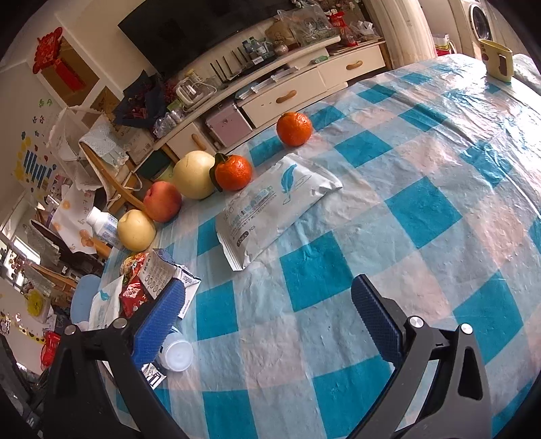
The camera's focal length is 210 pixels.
How long is the white wipes pack? -> 14.3 cm
